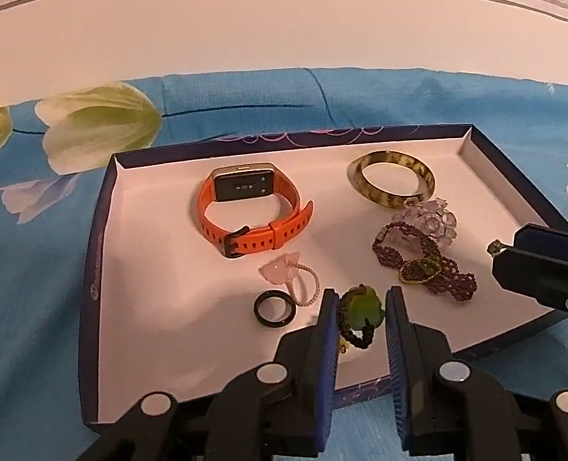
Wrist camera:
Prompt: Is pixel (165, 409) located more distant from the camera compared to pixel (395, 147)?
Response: no

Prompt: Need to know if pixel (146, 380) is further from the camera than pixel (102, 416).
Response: yes

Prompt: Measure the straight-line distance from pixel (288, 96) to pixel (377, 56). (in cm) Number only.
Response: 10.1

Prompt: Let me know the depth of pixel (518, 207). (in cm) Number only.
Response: 25.6

